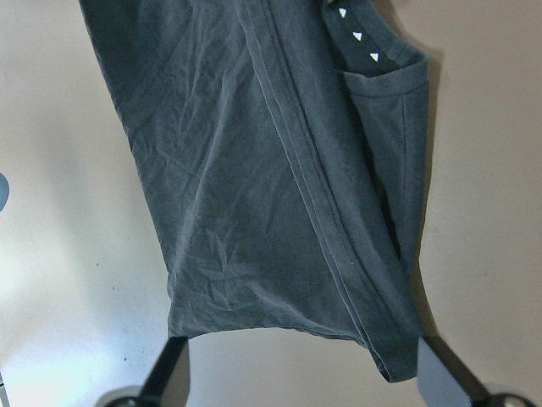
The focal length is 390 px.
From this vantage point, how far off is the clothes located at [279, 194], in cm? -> 34.7
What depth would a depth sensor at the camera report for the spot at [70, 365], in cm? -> 69.6
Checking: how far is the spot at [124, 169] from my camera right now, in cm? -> 50.7
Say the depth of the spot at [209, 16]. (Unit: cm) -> 36.7
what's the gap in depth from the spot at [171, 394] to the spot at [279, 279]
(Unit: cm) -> 23.3
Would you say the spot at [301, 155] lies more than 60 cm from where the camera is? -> no
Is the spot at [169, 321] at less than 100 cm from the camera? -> yes
